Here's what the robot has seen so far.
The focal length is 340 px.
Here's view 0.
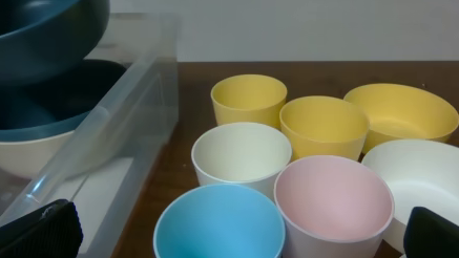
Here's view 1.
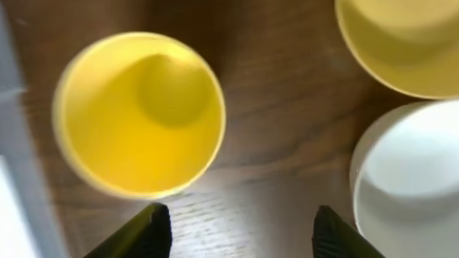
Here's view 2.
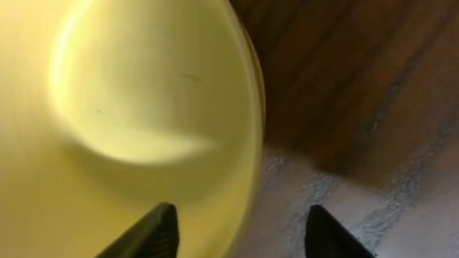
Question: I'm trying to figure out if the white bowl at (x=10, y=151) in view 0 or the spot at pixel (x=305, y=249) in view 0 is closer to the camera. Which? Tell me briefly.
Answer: Looks like the spot at pixel (x=305, y=249) in view 0.

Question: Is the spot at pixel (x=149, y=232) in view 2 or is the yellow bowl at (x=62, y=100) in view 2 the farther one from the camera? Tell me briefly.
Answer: The yellow bowl at (x=62, y=100) in view 2.

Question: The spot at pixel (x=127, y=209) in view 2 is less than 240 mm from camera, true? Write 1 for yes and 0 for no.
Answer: 1

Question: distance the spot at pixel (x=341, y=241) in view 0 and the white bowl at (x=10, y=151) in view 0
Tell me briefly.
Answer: I'd say 290 mm.

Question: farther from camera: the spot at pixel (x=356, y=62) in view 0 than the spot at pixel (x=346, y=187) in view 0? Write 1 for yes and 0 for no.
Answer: 1

